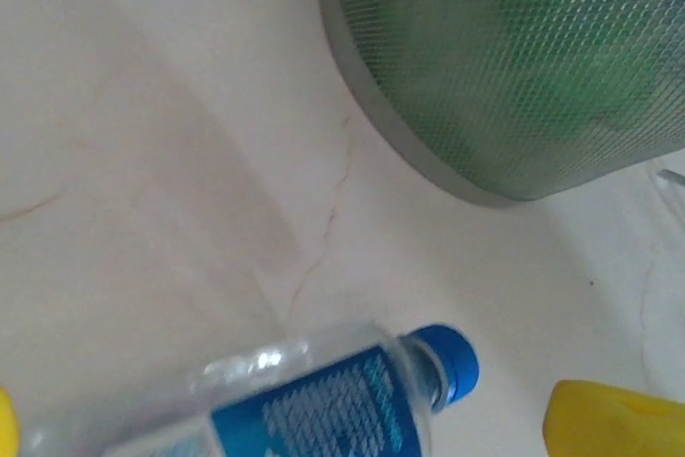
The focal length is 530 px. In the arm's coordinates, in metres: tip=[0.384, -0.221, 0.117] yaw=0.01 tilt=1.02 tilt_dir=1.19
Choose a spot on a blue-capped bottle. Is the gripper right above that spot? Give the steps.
Blue-capped bottle: at (283, 437)
Spot straight below the gripper: (175, 430)
Offset right in the picture ≈ 0.029 m
Offset up in the picture ≈ -0.001 m
Picture right, in the arm's axes = (cos(yaw), sin(yaw)) = (cos(0.01), sin(0.01)) = (1.000, 0.010)
Picture up, in the arm's axes = (-sin(yaw), cos(yaw)) = (-0.010, 1.000)
Move = offset right · picture right + offset up · picture up = 0.029 · (1.000, 0.010) + (-0.001) · (-0.010, 1.000) = (0.029, -0.001) m
Goal = tip + move = (0.384, -0.221) + (0.029, -0.001) = (0.413, -0.222) m
Length of the move = √(0.029² + (-0.001)²) = 0.029 m
Lined up (within 0.02 m)? 0.029 ≥ 0.02, so no
